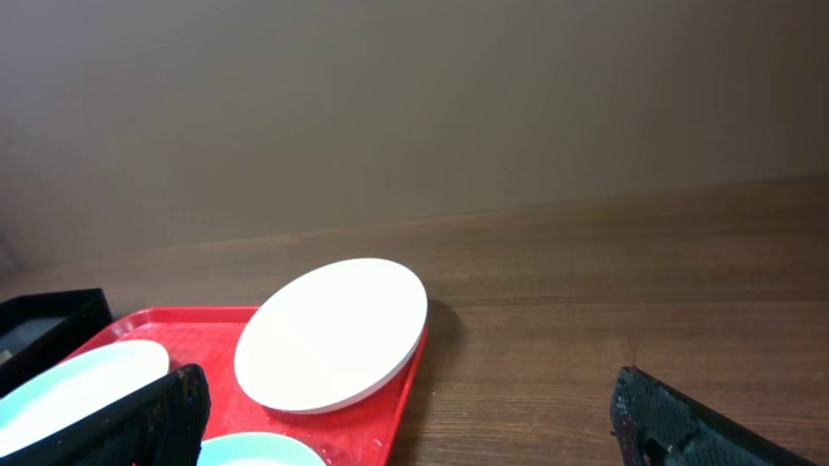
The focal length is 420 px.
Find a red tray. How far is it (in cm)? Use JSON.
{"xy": [350, 434], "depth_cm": 30.9}
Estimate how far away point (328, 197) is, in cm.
65.5
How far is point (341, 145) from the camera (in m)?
0.611
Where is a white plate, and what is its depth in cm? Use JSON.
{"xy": [329, 338], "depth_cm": 41.0}
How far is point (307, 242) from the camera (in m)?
0.651
